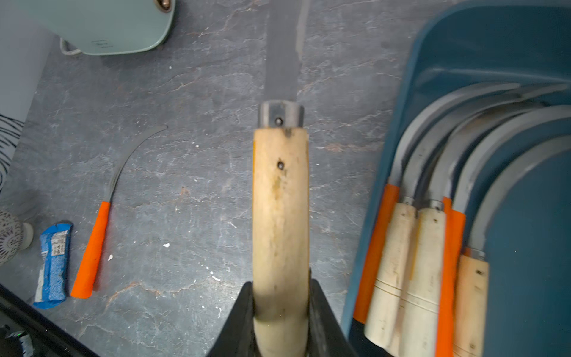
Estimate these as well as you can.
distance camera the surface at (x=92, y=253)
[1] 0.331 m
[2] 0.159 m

[1] 0.331 m

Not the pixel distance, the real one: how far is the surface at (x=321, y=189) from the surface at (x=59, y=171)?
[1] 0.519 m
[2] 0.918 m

[1] 0.519 m

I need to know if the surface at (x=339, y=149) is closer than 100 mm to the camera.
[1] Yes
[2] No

[2] No

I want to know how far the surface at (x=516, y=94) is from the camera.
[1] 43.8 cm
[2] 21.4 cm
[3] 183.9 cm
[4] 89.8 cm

[2] 21.4 cm

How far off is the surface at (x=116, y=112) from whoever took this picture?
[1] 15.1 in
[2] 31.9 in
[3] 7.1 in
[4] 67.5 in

[1] 15.1 in

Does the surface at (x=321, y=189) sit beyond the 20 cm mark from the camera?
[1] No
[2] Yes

[2] Yes

